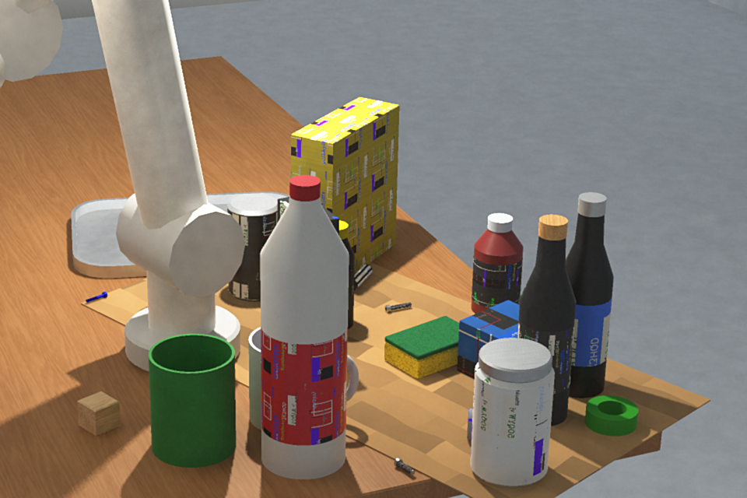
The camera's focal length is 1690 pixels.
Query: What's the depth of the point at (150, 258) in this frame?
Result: 1.88 m, roughly.
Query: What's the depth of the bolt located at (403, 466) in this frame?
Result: 1.74 m, roughly.
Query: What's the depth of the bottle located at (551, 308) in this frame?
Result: 1.78 m, roughly.
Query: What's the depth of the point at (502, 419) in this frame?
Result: 1.68 m, roughly.
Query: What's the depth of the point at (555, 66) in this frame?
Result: 6.00 m, roughly.
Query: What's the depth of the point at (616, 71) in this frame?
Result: 5.97 m, roughly.
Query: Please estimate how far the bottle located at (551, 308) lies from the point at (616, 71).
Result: Straight line: 4.30 m.
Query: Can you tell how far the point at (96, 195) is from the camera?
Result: I'd say 2.42 m.
